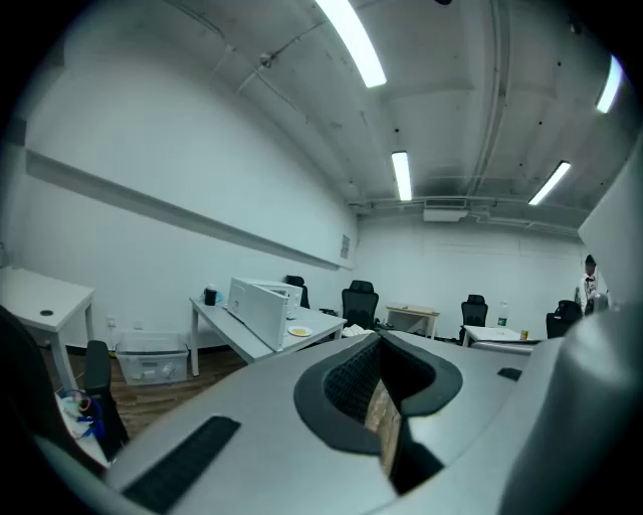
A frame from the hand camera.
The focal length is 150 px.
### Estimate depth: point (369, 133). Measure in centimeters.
200.5 centimeters

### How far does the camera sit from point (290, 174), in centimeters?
217.8 centimeters

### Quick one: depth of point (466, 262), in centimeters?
295.6 centimeters

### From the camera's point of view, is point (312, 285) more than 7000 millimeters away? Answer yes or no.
No

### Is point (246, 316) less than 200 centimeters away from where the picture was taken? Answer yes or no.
Yes

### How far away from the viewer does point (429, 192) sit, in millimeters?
3165 millimeters

